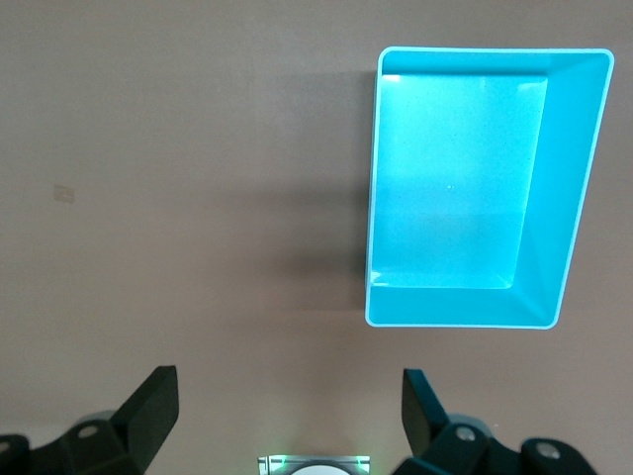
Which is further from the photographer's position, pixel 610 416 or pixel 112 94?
pixel 610 416

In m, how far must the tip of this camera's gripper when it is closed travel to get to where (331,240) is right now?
0.39

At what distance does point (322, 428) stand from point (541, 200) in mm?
492

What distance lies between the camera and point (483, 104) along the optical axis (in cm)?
49.7

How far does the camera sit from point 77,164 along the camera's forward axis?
1.725 feet

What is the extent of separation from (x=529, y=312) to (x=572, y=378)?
0.21 meters

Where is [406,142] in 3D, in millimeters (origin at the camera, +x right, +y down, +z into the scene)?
(117, -129, 513)

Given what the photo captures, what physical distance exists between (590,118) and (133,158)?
563 millimetres

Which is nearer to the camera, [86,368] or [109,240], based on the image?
[109,240]

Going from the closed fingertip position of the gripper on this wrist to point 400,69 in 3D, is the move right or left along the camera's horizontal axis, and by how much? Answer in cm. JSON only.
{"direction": "right", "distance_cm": 11.2}

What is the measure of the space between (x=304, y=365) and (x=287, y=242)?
20.6cm

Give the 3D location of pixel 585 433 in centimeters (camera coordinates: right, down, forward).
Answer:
(45.0, 33.0, 64.1)

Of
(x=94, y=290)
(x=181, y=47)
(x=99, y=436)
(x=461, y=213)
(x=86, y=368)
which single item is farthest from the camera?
(x=86, y=368)

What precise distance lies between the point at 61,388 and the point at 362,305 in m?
0.52

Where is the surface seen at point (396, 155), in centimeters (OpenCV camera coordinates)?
(10.4, -11.2, 51.8)

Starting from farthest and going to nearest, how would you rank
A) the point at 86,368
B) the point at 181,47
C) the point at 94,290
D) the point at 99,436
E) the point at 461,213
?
the point at 86,368 → the point at 94,290 → the point at 461,213 → the point at 181,47 → the point at 99,436

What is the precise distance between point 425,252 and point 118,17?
20.06 inches

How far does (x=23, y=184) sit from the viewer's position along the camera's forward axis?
53.5 cm

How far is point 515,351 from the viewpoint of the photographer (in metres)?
0.60

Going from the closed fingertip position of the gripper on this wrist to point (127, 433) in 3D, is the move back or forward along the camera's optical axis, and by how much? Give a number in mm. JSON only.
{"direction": "back", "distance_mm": 51}

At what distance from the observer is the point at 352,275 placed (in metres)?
0.56

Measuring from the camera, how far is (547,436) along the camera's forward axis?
644 mm

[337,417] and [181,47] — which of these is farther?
[337,417]

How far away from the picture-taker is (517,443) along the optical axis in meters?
0.65

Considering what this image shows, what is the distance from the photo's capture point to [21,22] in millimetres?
477

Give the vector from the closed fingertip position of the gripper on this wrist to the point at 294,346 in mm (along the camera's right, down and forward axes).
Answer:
(-28, 109, 437)

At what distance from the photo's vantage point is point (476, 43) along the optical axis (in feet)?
1.56
